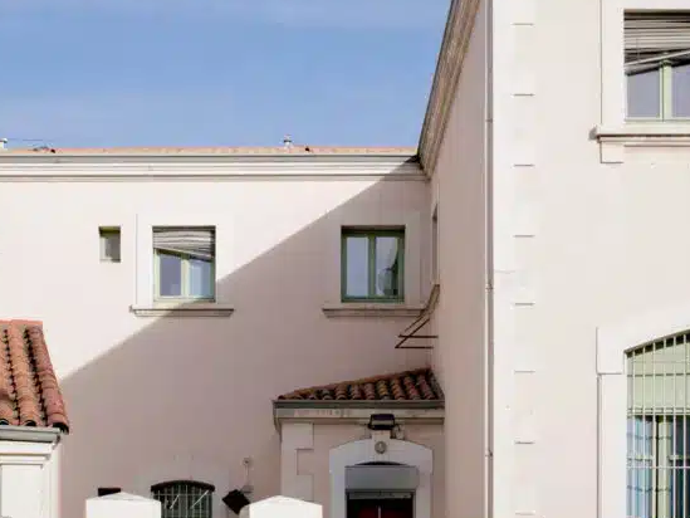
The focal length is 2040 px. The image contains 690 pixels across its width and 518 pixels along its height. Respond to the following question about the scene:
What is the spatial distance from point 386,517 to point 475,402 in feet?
20.3

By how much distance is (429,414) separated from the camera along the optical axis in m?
26.7

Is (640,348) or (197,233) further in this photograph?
(197,233)

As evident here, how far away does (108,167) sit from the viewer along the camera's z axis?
31.2m

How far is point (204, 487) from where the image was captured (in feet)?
99.3

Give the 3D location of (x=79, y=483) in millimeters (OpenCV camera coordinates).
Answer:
(-3935, 3329, 30354)

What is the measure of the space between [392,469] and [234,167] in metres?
6.42

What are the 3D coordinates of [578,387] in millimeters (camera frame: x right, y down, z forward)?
(2236, 1233, 19532)

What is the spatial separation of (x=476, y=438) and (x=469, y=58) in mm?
4393

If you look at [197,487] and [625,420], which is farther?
[197,487]

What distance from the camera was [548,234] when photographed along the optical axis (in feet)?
64.7

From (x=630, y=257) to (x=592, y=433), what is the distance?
1.74 metres

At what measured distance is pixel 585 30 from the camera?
1986 centimetres

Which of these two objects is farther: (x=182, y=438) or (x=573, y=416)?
(x=182, y=438)

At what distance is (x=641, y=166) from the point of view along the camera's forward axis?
19.8 meters

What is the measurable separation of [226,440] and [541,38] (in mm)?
12261

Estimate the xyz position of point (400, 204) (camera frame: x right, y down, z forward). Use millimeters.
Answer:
(845, -835, 31252)

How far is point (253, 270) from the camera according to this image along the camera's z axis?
3101cm

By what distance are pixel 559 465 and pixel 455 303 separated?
5225 mm

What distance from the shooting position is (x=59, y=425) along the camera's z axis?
17309mm

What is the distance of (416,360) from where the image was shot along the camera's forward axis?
30.6 m
